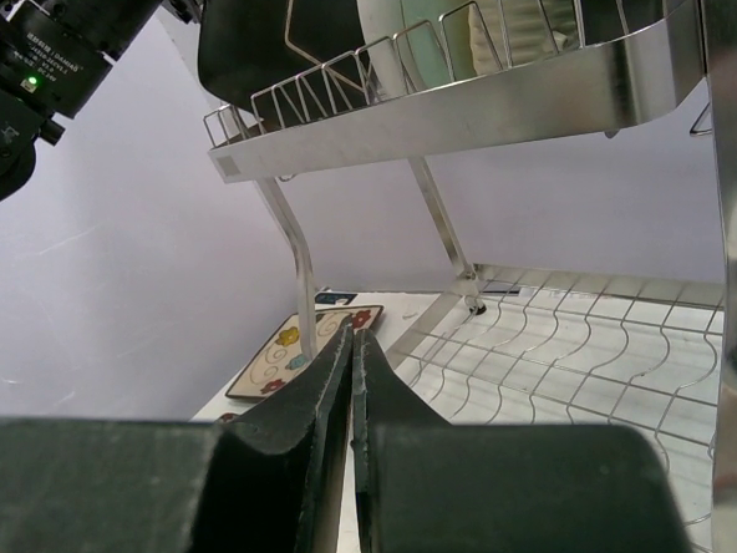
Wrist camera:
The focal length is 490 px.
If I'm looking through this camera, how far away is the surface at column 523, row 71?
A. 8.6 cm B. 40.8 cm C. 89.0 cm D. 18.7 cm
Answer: D.
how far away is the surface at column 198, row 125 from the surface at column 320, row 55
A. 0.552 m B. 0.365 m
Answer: A.
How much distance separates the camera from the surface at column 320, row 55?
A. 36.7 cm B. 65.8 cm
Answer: A.
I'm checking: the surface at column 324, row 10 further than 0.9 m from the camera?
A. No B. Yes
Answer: A.
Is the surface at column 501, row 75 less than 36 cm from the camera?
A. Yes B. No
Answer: A.
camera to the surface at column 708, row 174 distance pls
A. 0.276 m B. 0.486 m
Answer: B.
